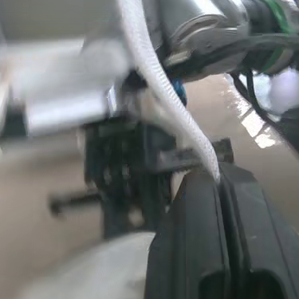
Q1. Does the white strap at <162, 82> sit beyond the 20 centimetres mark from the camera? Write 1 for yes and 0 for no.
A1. 0

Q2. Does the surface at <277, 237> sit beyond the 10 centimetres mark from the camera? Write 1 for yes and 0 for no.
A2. 0

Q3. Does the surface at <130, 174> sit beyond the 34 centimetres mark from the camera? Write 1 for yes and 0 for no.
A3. 0

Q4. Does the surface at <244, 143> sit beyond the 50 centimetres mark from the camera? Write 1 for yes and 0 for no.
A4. 0

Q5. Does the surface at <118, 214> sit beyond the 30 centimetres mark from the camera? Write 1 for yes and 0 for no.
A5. 0

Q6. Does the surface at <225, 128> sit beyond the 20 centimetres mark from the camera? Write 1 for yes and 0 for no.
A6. 1

